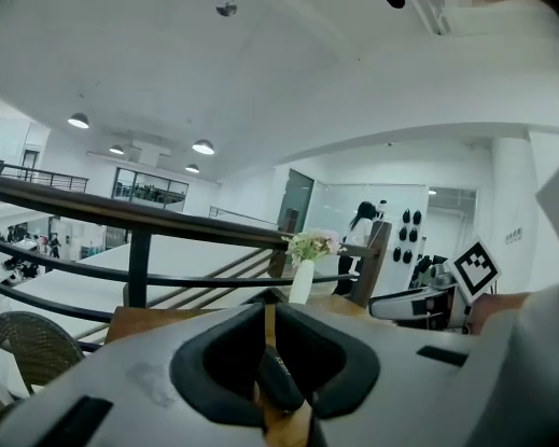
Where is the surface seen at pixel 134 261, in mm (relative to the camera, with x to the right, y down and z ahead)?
(-438, 115, 379)

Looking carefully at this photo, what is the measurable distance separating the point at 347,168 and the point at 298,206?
4.988 ft

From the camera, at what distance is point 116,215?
328 mm

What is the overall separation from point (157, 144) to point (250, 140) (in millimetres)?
3409

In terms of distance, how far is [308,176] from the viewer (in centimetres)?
394.0

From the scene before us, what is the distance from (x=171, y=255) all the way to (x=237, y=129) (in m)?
3.695

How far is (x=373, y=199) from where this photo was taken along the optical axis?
3202 millimetres

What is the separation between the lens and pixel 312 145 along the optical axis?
2.090 m

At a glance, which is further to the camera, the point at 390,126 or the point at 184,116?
the point at 184,116

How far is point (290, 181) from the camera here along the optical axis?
3706mm

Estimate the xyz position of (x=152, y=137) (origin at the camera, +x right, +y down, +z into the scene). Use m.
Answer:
(-4.189, -2.925, 4.150)

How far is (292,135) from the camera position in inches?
97.57

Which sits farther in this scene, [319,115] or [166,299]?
[319,115]

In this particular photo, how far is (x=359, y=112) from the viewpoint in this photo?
154.8 centimetres

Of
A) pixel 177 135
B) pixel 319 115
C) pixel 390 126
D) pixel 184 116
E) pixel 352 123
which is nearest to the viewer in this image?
pixel 390 126

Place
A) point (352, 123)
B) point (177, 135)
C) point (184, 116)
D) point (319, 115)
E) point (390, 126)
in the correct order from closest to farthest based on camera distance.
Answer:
point (390, 126), point (352, 123), point (319, 115), point (184, 116), point (177, 135)

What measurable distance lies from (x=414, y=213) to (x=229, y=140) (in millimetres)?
4896

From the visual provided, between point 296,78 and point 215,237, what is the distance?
304.4cm

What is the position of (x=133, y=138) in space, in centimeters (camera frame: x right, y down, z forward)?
(-472.1, -283.0, 377.0)

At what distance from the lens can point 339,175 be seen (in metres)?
3.939

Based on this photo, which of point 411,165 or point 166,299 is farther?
point 411,165

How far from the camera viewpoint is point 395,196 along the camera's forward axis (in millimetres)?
2839

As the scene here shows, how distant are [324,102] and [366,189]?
209.4 cm
